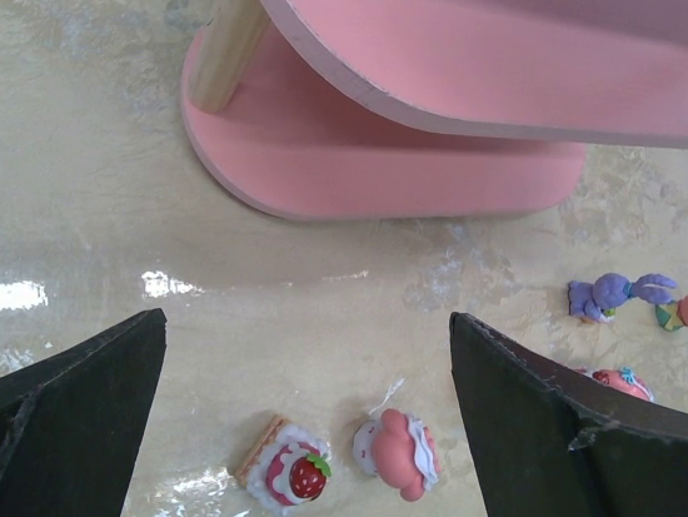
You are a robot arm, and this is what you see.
Prompt: I need the distance between the fingertips and the strawberry cake toy near [283, 471]. Measure in cm. Return JSON.
Response: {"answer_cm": 17.4}

Prompt: What distance along the pointing axis separates the jaws from the purple-blue bunny, in cm? Return JSON.
Response: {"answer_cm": 17.9}

Prompt: Looking at the image, is the purple-blue bunny situated on the gripper's left or right? Return JSON.
Response: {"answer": "right"}

